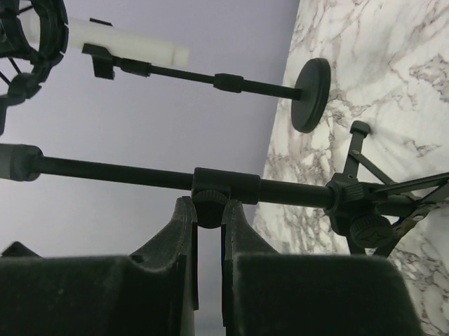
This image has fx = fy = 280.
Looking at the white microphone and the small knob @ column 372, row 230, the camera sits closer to the small knob.
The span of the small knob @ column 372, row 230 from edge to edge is 2.3cm.
